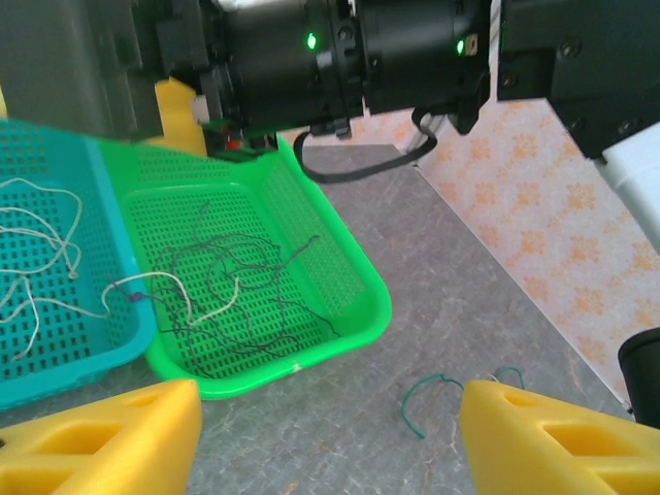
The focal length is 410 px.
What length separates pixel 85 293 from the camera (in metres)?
0.430

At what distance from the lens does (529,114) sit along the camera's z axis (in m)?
0.759

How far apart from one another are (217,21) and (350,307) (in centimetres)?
37.9

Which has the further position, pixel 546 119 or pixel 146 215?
pixel 546 119

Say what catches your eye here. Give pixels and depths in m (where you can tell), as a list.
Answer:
- green basket (361, 320): 0.470 m
- short green cable (405, 399)
- cream-white cable (156, 275)

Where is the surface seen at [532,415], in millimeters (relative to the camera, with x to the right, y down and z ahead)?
(37, 30, 72)

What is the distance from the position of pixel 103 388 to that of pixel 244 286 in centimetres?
18.9

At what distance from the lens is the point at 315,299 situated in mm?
537

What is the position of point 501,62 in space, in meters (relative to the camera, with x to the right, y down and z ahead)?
(0.063, -0.067, 0.144)

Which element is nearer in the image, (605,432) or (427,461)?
(605,432)

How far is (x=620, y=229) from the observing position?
0.668 m

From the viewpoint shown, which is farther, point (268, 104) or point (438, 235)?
point (438, 235)

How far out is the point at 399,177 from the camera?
2.751 ft

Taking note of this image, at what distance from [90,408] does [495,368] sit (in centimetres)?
60.3

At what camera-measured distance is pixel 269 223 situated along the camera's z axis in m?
0.599

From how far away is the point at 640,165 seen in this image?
0.157 metres

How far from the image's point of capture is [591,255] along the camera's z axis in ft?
2.332

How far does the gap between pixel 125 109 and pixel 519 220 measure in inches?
31.93
